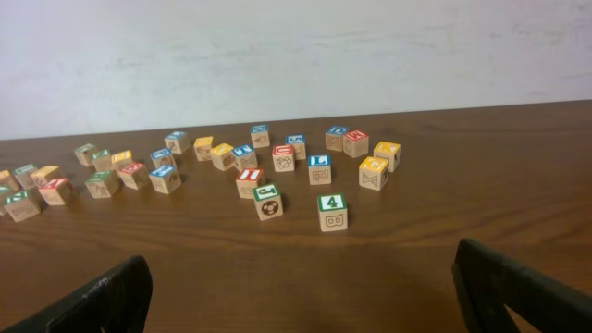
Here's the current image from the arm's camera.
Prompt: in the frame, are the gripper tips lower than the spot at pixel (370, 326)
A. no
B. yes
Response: A. no

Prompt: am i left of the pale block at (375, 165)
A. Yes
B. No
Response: A. Yes

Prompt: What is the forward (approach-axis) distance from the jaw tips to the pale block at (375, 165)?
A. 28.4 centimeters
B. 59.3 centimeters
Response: A. 28.4 centimeters

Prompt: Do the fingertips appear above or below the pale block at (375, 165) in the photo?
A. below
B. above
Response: A. below

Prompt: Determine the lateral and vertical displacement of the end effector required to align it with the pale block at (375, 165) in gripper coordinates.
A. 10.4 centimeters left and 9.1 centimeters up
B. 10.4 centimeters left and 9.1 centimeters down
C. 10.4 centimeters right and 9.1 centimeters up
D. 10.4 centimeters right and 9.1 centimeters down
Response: D. 10.4 centimeters right and 9.1 centimeters down

